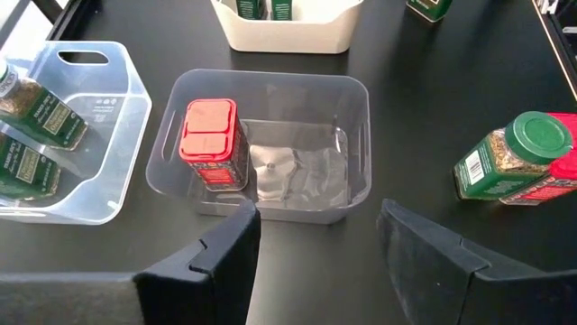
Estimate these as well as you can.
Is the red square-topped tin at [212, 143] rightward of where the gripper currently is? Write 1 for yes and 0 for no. 0
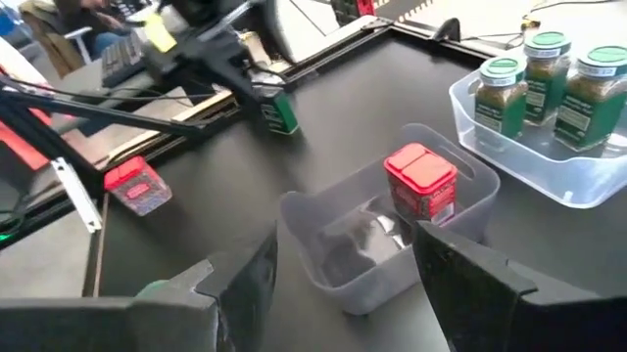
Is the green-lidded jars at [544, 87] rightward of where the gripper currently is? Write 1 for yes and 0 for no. 1
